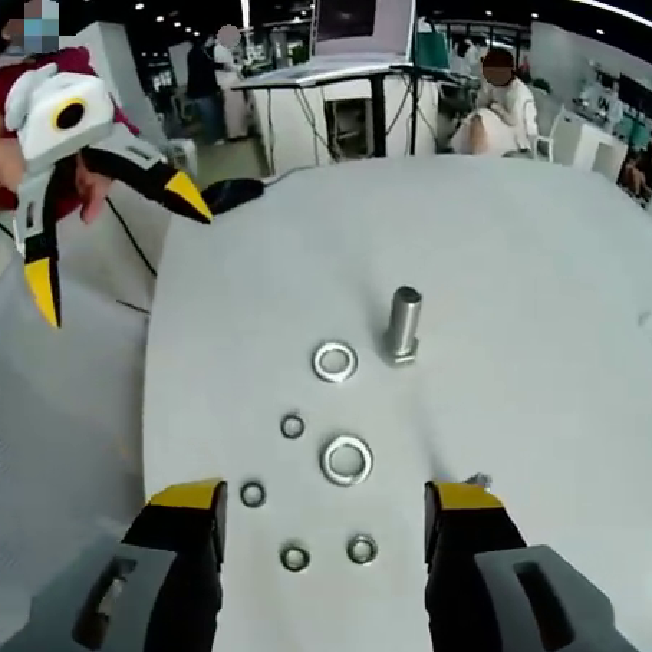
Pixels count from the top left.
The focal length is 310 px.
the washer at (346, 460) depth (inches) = 7.7
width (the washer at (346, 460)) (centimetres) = 3.5
